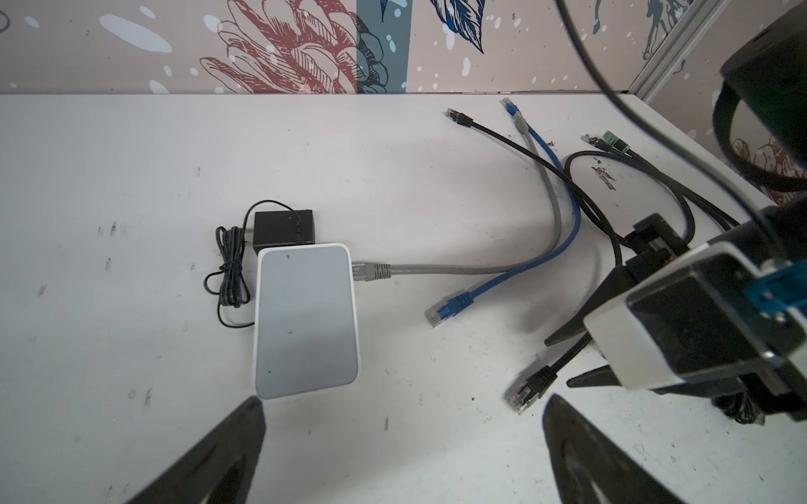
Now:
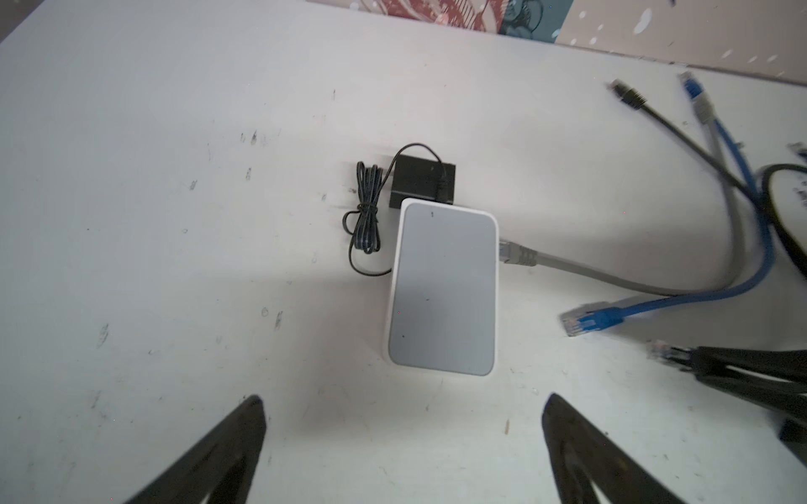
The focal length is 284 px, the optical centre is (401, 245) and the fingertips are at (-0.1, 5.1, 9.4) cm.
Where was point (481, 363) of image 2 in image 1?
[345, 374]
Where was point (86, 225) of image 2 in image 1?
out of view
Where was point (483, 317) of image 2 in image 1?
[343, 332]
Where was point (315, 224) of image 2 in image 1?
[184, 294]
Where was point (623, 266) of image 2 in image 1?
[473, 256]
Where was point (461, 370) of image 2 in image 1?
[327, 385]
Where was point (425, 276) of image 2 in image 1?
[286, 313]
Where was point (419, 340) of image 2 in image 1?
[285, 371]
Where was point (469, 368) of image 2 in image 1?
[335, 381]
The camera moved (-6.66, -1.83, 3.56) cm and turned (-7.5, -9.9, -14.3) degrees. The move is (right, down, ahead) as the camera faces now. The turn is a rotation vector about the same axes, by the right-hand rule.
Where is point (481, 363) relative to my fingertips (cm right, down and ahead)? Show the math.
Same point in image 1: (345, 374)
Lens distortion: small
Corrected for the turn = (345, 374) rotated by (7.5, 9.9, 14.3) degrees = (372, 319)
Disparity in x = 372 - 481 = -109 px
Pixels from centre = 372 - 401 = -29 px
Depth = (focal length * move right - pixels from centre * move ahead) / disparity = (284 * (-6.66) - (-29) * 3.56) / (-109) = (-1891.44 - (-103.24)) / (-109) = -1788.2 / (-109) = 16.4 cm
Right of the camera: about 4.6 cm
Down from the camera: about 6.3 cm
From the fingertips = (right, down, depth) - fingertips = (4.6, 6.3, 16.4) - (-0.1, 5.1, 9.4) = (4.7, 1.2, 7.0) cm
If I closed now, would that point be between the fingertips? no
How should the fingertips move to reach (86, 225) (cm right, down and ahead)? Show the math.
Same point in image 1: out of view, so can't triangulate
Depth by eye: about 19.6 cm
Right of the camera = (x - centre x) * depth / focal length = (86 - 401) * 19.6 / 284 = -21.7 cm
Down from the camera = (y - centre y) * depth / focal length = (225 - 245) * 19.6 / 284 = -1.4 cm
From the fingertips = (right, down, depth) - fingertips = (-21.7, -1.4, 19.6) - (-0.1, 5.1, 9.4) = (-21.6, -6.5, 10.2) cm
If I closed now, would that point be between the fingertips? no
